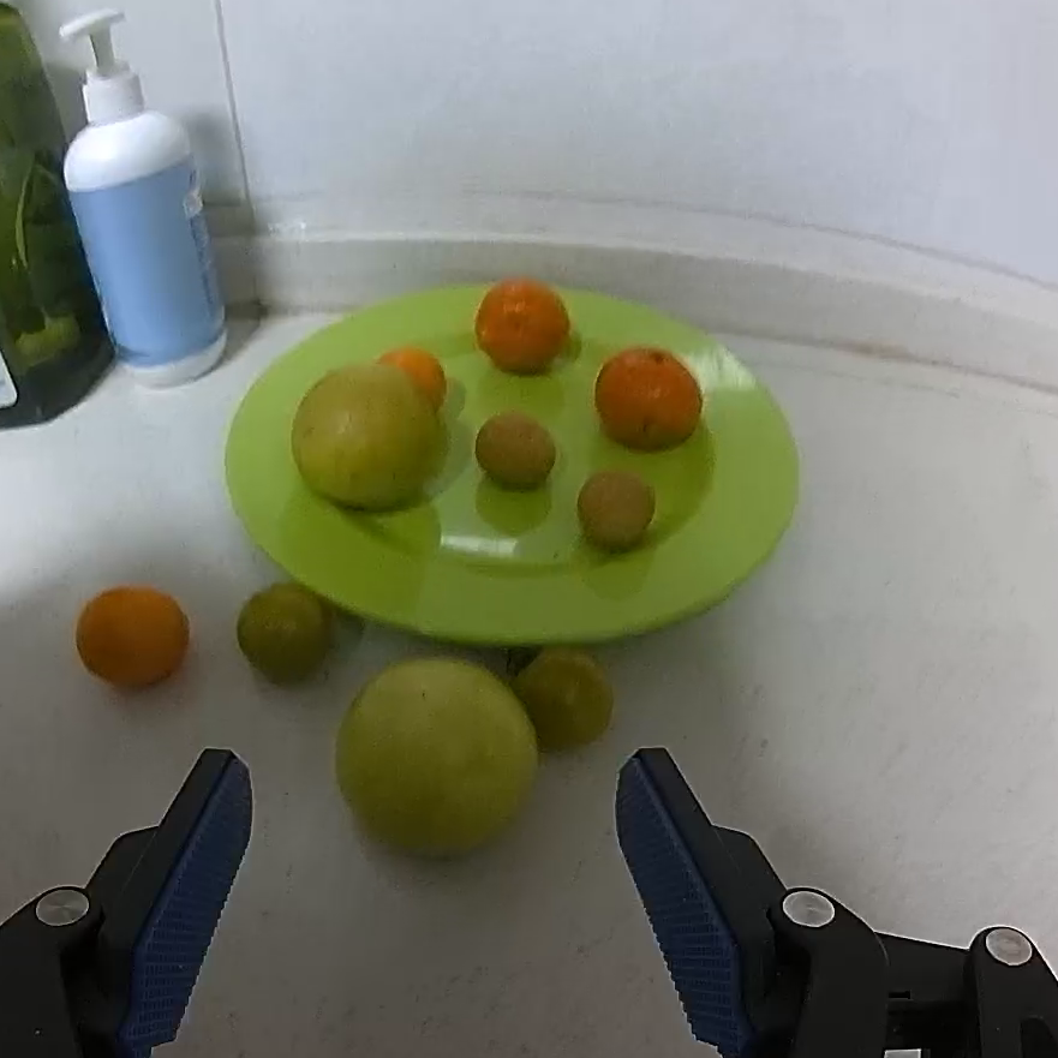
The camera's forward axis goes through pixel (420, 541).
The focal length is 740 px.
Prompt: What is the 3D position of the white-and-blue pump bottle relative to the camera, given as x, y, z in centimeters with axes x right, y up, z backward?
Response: -12.9, 16.6, -26.0

